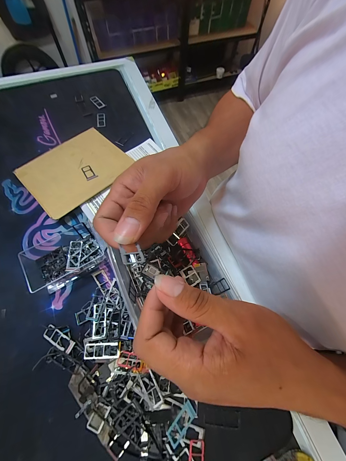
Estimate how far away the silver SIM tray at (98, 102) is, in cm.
43.2
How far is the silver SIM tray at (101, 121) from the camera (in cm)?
40.4
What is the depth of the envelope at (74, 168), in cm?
33.1
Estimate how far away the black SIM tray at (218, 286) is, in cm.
23.7
